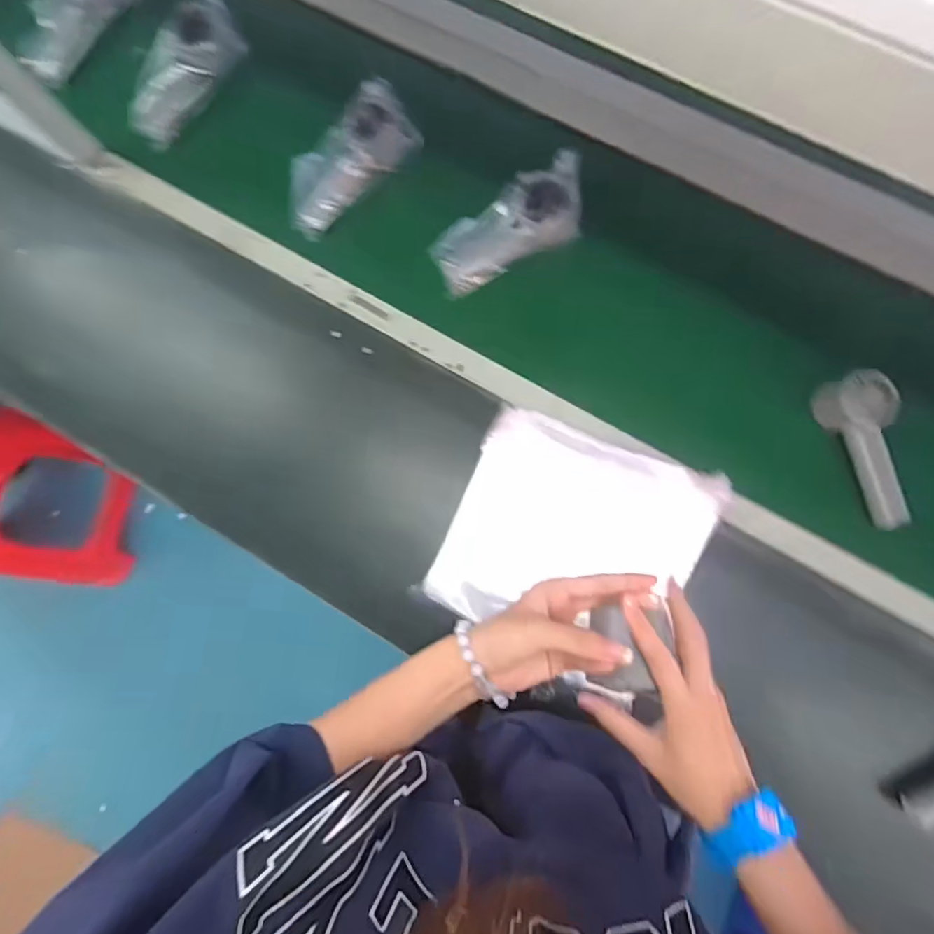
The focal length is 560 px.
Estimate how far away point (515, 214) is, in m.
0.61
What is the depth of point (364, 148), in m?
0.65
